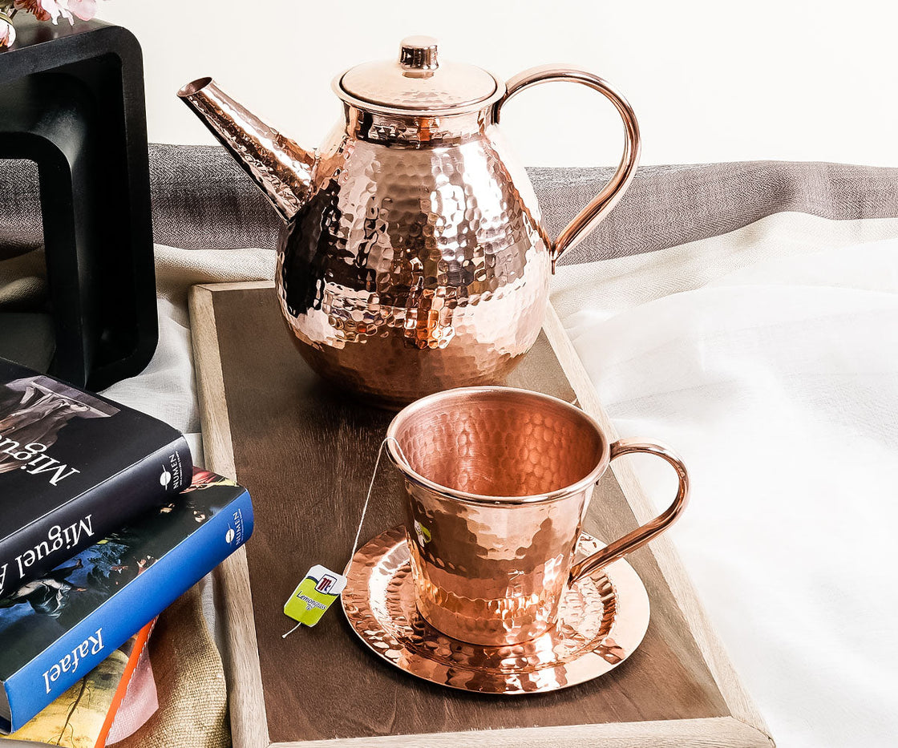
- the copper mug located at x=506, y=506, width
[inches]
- 4.5 inches.
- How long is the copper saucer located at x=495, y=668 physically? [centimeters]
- 13.4 centimeters.
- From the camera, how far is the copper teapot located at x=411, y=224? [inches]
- 31.8 inches.
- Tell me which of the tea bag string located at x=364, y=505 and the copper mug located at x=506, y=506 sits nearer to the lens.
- The copper mug.
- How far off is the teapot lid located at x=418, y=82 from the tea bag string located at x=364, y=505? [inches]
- 8.5 inches.
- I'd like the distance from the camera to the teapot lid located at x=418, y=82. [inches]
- 31.8 inches.
